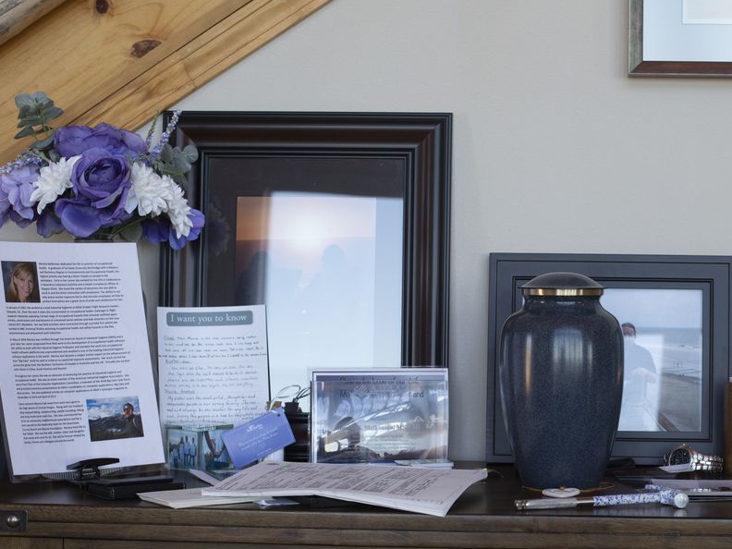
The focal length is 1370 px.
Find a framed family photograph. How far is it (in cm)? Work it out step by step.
Position in the image: (321, 235)
Endpoints: (175, 140), (446, 312)
Apparent span = √((446 - 175)² + (312 - 140)²) = 321 px
True span ≈ 44.8 cm
Distance = focal length · true span / apparent span = 1370 · 44.8 / 321 = 191.2 cm
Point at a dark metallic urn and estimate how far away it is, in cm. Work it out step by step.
Position in the image: (560, 382)
Endpoints: (560, 273), (560, 485)
Apparent span = 485 - 273 = 212 px
True span ≈ 25.6 cm
Distance = focal length · true span / apparent span = 1370 · 25.6 / 212 = 165.4 cm
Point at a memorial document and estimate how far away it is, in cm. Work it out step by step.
Position in the image: (71, 354)
Endpoints: (48, 243), (92, 456)
Apparent span = √((92 - 48)² + (456 - 243)²) = 217 px
True span ≈ 27.2 cm
Distance = focal length · true span / apparent span = 1370 · 27.2 / 217 = 171.7 cm
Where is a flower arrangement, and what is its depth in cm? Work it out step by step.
Position in the image: (94, 181)
Endpoints: (2, 167), (201, 213)
Apparent span = √((201 - 2)² + (213 - 167)²) = 204 px
True span ≈ 26.3 cm
Distance = focal length · true span / apparent span = 1370 · 26.3 / 204 = 176.6 cm
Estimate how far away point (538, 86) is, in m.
1.904
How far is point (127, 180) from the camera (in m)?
1.760
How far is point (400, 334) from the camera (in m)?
1.899
